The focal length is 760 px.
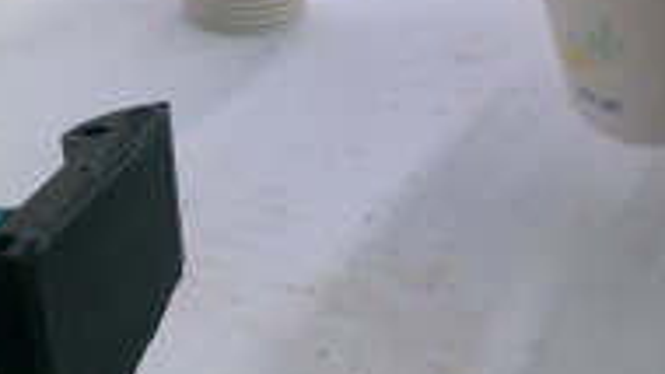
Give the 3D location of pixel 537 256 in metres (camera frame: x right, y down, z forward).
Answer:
(0.078, 0.026, 0.285)

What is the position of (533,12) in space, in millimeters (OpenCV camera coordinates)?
(126, -109, 461)

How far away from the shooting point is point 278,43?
41.4 cm

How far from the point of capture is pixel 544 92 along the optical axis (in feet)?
1.247

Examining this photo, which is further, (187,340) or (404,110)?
(404,110)

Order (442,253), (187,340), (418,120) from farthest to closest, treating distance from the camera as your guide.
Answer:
(418,120)
(442,253)
(187,340)

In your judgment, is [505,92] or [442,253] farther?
[505,92]

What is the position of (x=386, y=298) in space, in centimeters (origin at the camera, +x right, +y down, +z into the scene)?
(1.9, 3.9, 26.6)

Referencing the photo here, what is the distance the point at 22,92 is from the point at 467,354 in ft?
0.803

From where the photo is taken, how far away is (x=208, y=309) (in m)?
0.262

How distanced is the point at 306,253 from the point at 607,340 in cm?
11.0

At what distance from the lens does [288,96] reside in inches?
14.59

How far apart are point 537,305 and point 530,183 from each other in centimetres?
7.1

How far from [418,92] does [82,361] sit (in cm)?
31.2

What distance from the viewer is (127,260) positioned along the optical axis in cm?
9.0

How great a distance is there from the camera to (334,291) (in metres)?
0.269

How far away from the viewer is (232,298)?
26.6 cm

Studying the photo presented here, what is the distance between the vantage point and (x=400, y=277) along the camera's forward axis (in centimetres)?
27.5

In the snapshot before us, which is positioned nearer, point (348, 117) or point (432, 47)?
point (348, 117)

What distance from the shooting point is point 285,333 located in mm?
254

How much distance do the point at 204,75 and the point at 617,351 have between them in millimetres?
236

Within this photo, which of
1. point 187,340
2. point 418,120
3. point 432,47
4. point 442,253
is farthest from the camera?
point 432,47

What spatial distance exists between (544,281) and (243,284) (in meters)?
0.108
